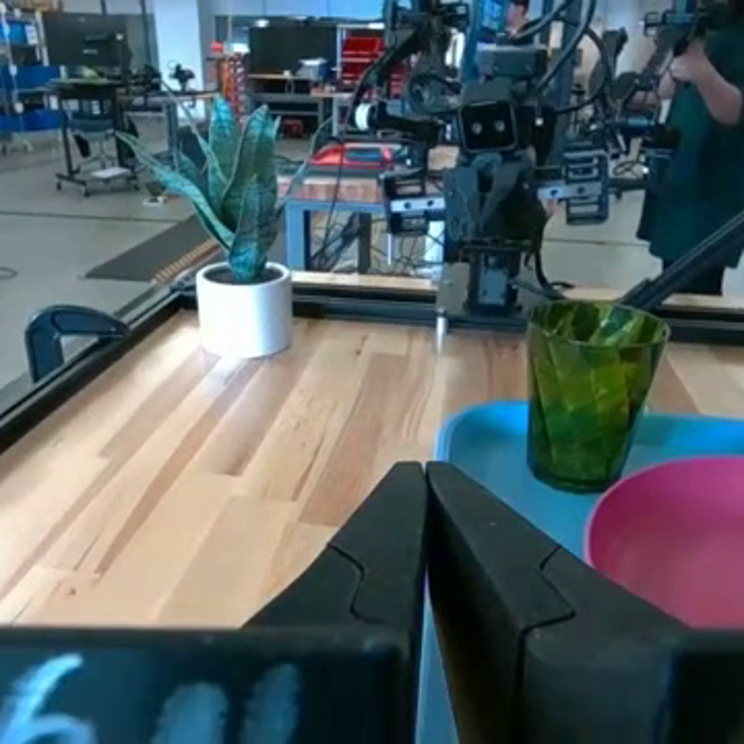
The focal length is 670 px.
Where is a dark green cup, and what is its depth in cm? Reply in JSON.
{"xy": [567, 399], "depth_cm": 44.0}
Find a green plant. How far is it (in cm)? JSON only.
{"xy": [228, 187], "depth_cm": 61.0}
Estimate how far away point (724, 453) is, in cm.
51.6
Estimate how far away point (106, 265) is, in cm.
386.7
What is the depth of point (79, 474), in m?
0.474
